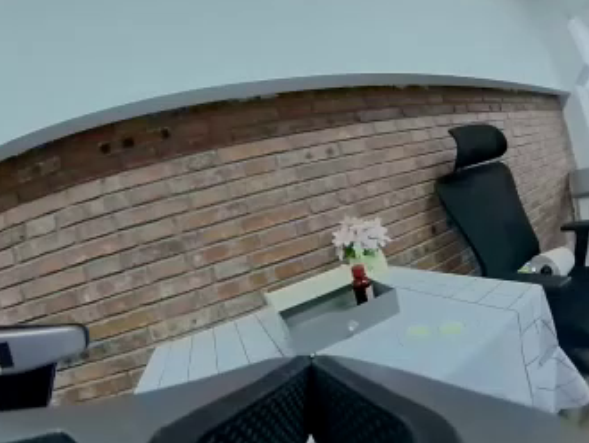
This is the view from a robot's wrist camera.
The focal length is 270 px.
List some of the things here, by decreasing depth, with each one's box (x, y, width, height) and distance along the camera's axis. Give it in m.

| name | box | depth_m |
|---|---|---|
| small dark red bottle | [352, 264, 19, 41] | 0.598 |
| gray tray | [280, 282, 120, 72] | 0.494 |

